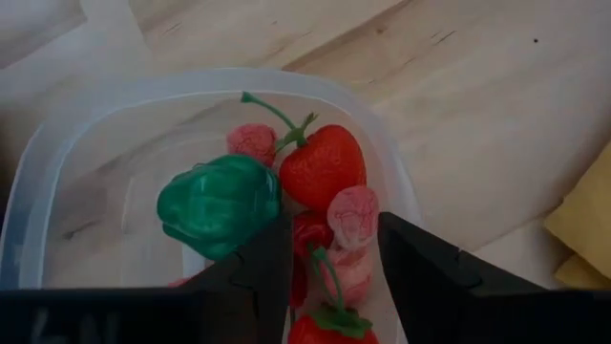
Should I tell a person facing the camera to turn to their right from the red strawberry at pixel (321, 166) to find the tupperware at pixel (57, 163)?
yes
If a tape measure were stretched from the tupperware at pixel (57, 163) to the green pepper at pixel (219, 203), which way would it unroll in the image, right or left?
right
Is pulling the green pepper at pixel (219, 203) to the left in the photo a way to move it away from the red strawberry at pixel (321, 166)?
yes
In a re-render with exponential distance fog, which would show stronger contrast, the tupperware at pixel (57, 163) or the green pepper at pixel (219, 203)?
the green pepper
